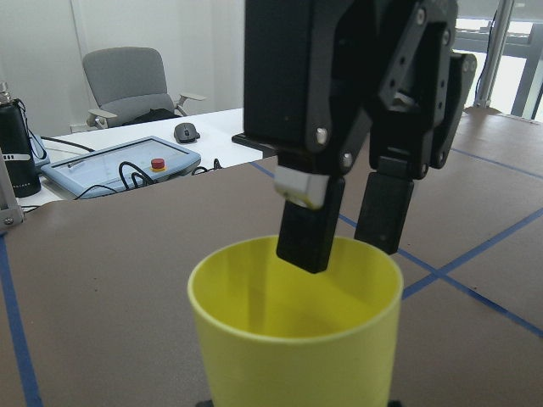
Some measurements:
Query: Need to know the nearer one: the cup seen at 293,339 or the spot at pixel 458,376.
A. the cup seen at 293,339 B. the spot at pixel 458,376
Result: A.
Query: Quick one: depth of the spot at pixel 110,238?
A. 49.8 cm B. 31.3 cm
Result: A.
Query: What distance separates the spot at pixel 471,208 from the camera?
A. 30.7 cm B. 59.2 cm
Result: B.
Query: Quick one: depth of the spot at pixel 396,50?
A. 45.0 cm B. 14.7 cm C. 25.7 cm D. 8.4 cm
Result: B.
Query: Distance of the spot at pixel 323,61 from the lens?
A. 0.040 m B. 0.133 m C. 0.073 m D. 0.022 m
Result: B.
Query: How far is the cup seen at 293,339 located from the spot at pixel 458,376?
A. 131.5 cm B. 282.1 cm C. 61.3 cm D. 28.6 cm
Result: D.
